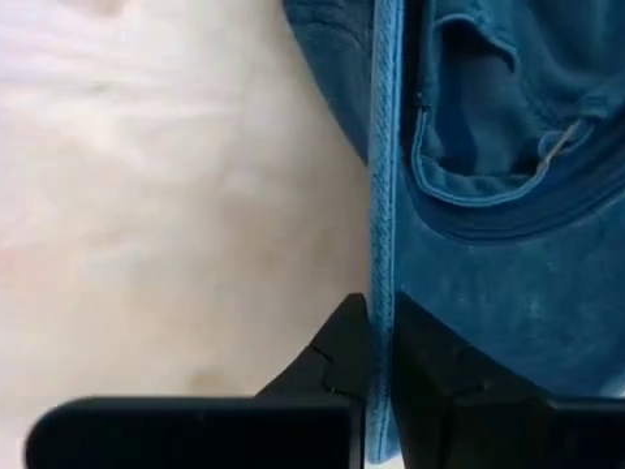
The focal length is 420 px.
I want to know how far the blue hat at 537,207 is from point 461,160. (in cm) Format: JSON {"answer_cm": 3.8}
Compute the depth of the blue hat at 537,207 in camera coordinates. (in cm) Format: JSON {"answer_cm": 16.5}
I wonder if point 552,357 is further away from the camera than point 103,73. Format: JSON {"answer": true}
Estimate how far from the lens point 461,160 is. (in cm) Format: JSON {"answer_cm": 15.9}
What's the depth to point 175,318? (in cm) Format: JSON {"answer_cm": 15.8}
